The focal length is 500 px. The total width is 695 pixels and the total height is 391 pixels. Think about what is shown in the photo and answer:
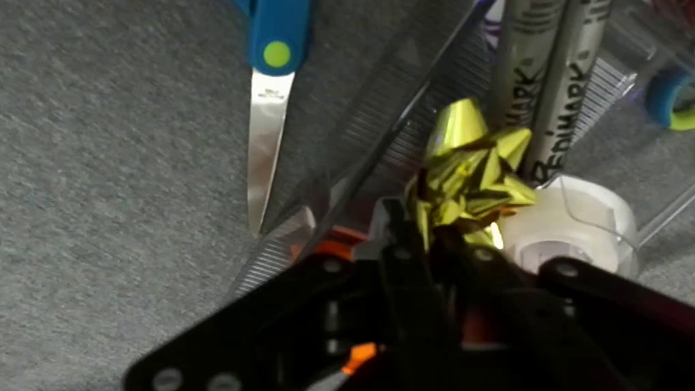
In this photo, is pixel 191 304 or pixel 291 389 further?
pixel 191 304

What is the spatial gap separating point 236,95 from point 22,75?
79mm

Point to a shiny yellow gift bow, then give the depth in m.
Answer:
(470,170), 0.152 m

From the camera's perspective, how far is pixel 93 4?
0.171 meters

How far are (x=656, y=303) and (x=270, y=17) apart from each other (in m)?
0.146

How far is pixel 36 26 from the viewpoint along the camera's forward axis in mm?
171

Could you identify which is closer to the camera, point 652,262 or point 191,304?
point 191,304

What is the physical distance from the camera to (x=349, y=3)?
0.191m

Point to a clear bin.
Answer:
(396, 127)

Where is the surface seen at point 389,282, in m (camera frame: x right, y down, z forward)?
(0.009, 0.019, 0.111)

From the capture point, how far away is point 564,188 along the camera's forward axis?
0.203m

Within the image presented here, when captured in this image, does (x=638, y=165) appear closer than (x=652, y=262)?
Yes

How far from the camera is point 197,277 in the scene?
260 mm

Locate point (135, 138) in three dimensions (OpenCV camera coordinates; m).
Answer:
(-0.089, -0.024, 0.206)

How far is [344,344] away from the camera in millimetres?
123

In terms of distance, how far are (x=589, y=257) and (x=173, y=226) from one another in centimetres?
18.2

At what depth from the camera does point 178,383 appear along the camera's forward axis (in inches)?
3.24

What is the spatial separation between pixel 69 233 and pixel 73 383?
0.380ft

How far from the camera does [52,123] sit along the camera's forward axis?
0.636 feet
